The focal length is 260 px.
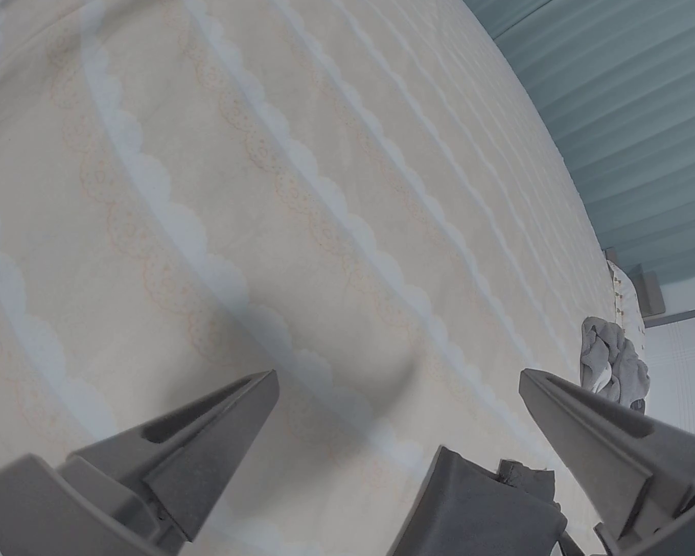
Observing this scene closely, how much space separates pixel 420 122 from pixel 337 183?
0.135 m

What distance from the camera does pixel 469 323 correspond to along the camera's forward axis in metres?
0.200

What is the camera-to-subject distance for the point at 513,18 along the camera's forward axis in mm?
703

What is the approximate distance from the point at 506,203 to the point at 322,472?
337mm

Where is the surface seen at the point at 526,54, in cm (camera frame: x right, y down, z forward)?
(79.0, -102.9, 78.5)

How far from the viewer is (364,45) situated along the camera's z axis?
0.202m

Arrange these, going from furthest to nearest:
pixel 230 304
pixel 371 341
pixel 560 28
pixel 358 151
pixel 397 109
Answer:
pixel 560 28 > pixel 397 109 > pixel 358 151 > pixel 371 341 > pixel 230 304

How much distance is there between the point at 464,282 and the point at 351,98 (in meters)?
0.176

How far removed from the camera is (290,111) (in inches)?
5.86

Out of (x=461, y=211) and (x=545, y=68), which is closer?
(x=461, y=211)

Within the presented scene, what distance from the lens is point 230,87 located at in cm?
12.9

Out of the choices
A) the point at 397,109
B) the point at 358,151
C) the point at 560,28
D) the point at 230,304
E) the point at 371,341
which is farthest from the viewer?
the point at 560,28

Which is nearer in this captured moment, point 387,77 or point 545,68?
point 387,77

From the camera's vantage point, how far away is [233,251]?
12.0 cm

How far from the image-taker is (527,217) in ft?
1.060

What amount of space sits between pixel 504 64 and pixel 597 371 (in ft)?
3.175

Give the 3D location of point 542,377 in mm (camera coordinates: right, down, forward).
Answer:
(64, 36, 73)

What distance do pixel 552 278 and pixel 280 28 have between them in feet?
1.513

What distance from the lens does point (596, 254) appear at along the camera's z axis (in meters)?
0.701

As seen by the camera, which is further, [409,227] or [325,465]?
[409,227]

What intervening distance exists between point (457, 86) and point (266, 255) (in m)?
0.366

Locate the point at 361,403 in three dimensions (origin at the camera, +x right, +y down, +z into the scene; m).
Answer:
(0.006, 0.068, 0.138)

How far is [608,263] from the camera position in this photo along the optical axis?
90.7 cm
